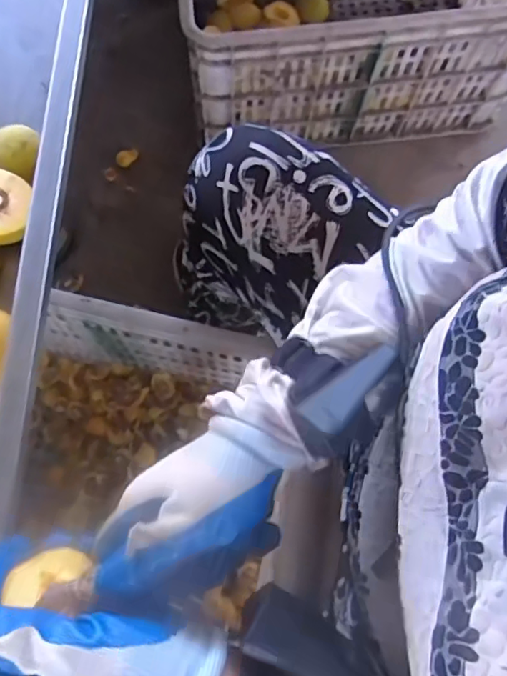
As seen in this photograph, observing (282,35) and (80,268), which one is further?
(80,268)

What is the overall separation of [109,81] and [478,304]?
2.915 feet

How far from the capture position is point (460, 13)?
733 mm

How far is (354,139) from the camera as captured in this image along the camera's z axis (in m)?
0.99

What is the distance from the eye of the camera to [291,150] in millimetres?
455

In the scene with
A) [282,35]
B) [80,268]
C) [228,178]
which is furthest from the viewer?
[80,268]

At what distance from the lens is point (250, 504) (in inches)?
12.96

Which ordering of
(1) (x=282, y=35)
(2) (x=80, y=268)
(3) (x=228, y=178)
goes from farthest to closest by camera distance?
1. (2) (x=80, y=268)
2. (1) (x=282, y=35)
3. (3) (x=228, y=178)

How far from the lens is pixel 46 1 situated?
22.12 inches

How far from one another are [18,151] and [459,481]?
0.42 meters

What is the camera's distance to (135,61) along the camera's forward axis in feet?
3.24

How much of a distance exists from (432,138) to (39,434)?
792 millimetres

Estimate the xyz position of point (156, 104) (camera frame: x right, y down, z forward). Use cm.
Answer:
(-17.7, -41.2, 98.2)

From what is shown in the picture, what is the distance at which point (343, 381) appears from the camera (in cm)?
32.0

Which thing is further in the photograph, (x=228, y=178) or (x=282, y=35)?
(x=282, y=35)

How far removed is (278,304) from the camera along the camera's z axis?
484 millimetres

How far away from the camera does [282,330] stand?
500 millimetres

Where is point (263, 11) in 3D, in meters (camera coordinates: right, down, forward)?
(0.010, -0.586, 1.007)

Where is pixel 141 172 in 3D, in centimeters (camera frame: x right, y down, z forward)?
(-19.9, -28.6, 96.1)

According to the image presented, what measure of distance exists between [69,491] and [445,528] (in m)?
0.63

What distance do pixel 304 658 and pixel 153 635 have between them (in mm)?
80

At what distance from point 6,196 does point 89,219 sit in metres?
0.47

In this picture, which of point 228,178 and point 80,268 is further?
point 80,268
